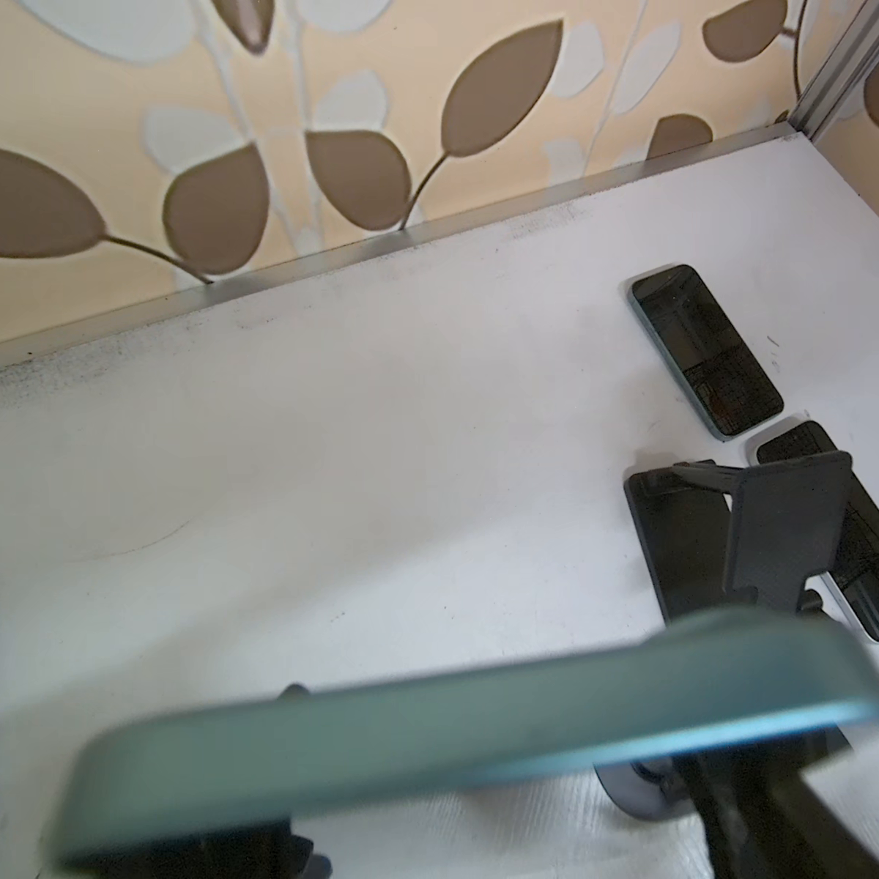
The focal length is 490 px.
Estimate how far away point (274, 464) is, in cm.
31.9
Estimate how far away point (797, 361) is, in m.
0.42
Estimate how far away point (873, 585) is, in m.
0.34
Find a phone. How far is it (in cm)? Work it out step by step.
Pixel: (716, 368)
Edges: (653, 274), (755, 426)
Apparent span = sqrt((755 - 653)^2 + (426 - 274)^2) = 183 px
Actual span ≈ 14.5 cm
Distance = focal length * actual span / apparent span = 490 * 14.5 / 183 = 38.8 cm
